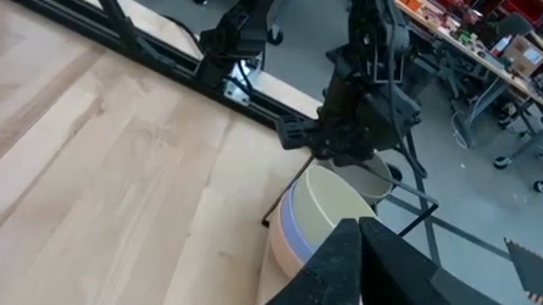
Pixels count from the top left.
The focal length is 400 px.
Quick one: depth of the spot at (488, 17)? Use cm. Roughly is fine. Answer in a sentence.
From where the picture was taken, the spot at (488, 17) is about 331 cm away.
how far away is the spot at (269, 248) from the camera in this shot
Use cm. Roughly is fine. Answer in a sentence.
The spot at (269, 248) sits 53 cm from the camera.
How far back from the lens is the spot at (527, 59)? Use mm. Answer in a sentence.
Along the camera's viewing axis, the spot at (527, 59) is 3219 mm out.
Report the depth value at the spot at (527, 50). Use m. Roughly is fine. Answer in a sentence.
From the viewpoint of this photo, the spot at (527, 50) is 3.20 m away.
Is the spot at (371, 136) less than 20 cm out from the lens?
No
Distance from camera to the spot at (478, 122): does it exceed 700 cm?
No
